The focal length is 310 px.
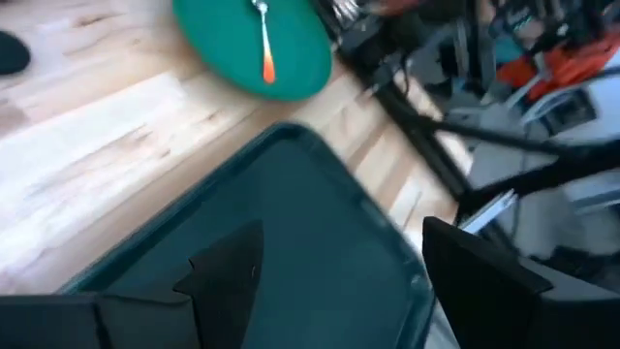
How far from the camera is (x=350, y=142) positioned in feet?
1.739

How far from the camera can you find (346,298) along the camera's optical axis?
41.7cm

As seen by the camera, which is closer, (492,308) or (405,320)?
(492,308)

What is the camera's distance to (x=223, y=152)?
0.378m

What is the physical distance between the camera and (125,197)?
298 millimetres

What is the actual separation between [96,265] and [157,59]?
0.785 feet

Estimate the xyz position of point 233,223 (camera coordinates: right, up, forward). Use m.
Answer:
(-0.089, -0.051, 0.355)

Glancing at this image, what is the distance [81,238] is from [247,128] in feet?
0.712

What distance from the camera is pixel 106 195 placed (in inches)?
11.35

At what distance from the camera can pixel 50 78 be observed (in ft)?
0.963

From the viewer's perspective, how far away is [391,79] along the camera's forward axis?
626mm

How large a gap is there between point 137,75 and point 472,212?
0.628 m

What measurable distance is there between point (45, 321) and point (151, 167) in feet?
1.043

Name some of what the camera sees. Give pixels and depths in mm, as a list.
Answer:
- spoon (263, 44): 473 mm

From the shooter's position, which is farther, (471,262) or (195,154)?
(195,154)

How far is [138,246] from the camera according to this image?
27.9 centimetres

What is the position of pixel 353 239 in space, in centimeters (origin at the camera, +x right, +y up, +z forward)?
(5.9, -9.1, 45.9)

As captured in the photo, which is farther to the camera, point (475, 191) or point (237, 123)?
point (475, 191)
